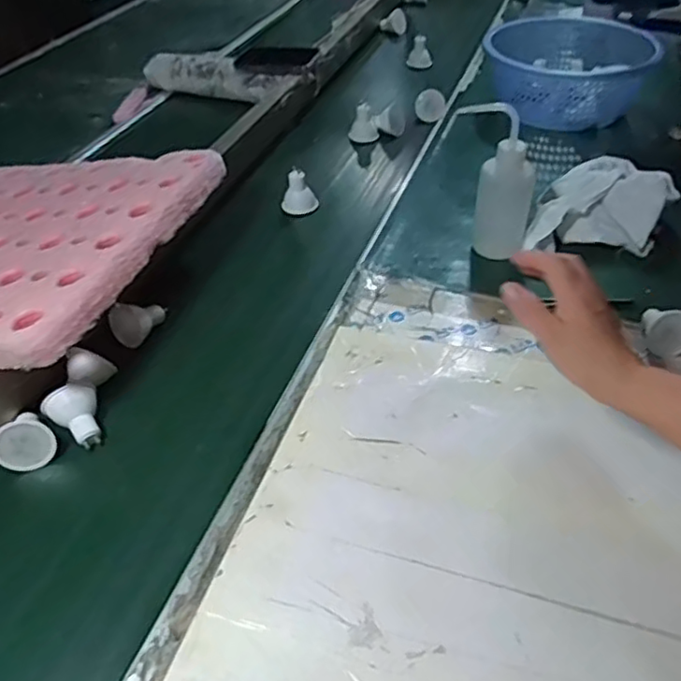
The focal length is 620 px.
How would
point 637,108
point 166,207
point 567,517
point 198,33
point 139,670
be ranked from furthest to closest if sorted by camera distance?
1. point 198,33
2. point 637,108
3. point 166,207
4. point 567,517
5. point 139,670

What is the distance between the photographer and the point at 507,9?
1.56 metres

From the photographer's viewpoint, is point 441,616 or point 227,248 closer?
point 441,616

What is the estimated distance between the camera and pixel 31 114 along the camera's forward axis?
117.9 cm

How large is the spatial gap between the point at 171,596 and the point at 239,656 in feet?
0.24

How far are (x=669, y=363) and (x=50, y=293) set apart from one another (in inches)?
23.35

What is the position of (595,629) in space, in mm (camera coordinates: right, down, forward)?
(176, 200, 412)

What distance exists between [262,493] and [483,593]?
195 mm

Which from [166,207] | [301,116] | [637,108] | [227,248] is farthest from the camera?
[301,116]

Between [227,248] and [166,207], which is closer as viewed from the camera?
[166,207]

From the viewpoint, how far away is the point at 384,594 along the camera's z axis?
1.464ft

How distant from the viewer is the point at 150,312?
2.238ft

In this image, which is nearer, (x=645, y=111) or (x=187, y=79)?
(x=645, y=111)

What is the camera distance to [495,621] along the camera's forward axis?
424 millimetres

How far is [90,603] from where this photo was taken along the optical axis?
0.47 metres

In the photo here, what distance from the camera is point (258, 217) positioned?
869 mm

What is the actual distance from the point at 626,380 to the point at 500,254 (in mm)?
326

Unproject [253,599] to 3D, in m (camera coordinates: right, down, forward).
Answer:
(-0.063, 0.189, 0.448)

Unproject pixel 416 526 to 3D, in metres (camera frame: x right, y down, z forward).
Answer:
(0.062, 0.150, 0.490)

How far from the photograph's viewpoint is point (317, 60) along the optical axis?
3.714 feet

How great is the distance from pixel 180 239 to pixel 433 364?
0.39 metres

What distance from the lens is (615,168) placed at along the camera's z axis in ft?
2.56
